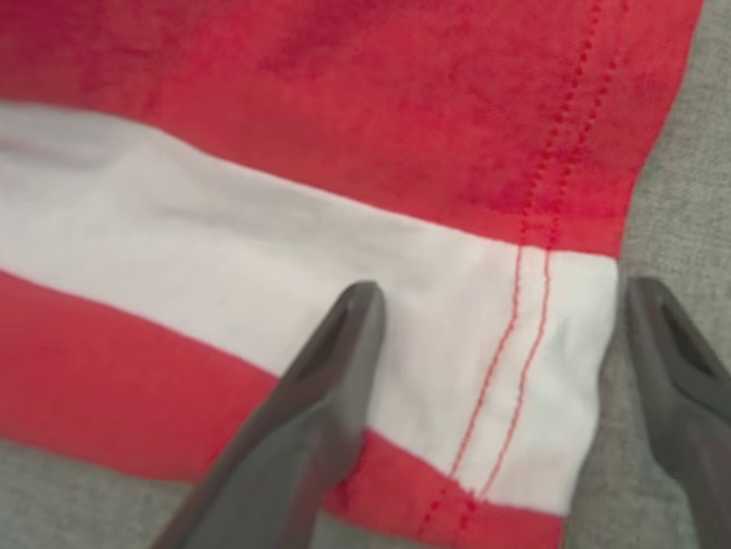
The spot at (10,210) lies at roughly 4.9 inches from the camera.
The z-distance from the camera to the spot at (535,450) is 3.6 inches.
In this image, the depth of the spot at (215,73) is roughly 4.8 inches.
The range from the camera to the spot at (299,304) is 4.3 inches.
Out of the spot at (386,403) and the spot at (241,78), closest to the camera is the spot at (386,403).
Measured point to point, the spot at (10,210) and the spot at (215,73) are 1.8 inches apart.
